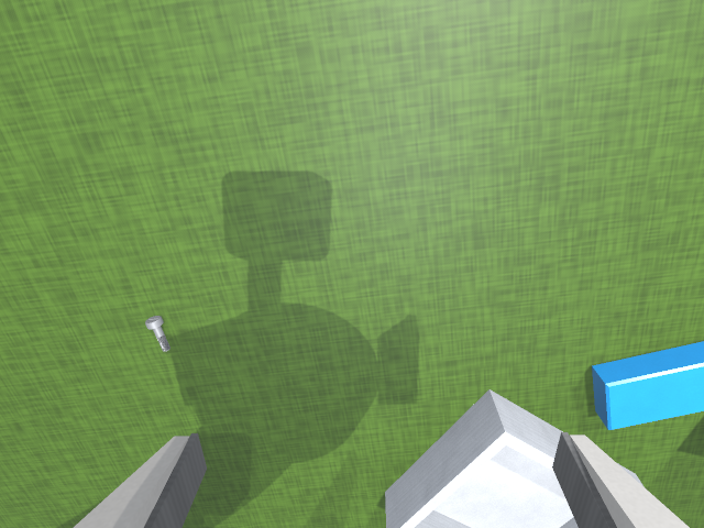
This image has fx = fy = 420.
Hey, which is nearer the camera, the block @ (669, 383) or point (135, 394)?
The block @ (669, 383), it seems.
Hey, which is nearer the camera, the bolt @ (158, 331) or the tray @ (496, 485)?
The bolt, it seems.
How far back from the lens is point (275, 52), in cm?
The camera is 16.2cm from point (275, 52).
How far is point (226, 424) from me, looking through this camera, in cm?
24.4cm, roughly.
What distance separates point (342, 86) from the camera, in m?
0.166m, roughly.
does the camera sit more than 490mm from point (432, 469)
no
